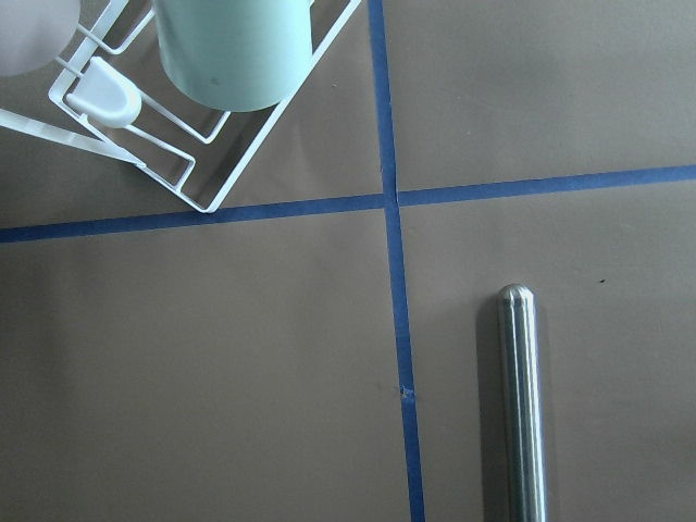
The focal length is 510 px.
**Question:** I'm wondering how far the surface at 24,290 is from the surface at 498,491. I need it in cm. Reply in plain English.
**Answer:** It's about 36.1 centimetres.

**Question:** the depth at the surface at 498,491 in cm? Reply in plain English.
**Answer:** About 35.3 centimetres from the camera.

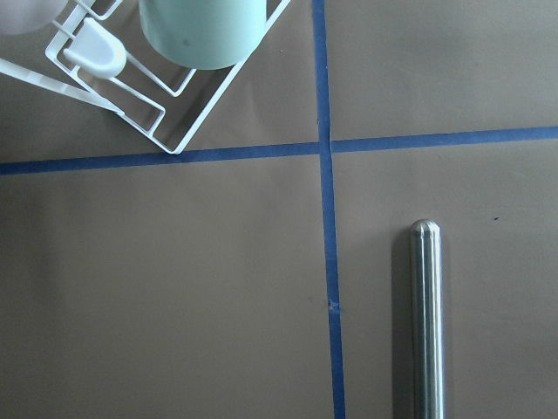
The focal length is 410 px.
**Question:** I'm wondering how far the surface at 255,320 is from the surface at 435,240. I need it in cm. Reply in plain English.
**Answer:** It's about 16.3 centimetres.

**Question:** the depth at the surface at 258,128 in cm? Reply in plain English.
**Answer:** About 33.6 centimetres from the camera.

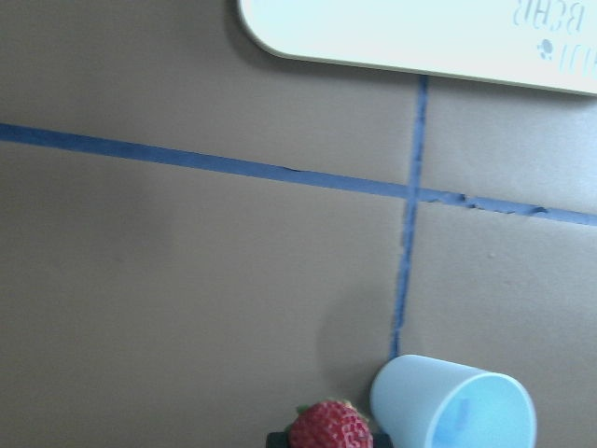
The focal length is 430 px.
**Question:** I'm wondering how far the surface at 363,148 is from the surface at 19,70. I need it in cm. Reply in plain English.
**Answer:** It's about 22.1 centimetres.

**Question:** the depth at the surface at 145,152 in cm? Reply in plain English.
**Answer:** About 26.9 centimetres from the camera.

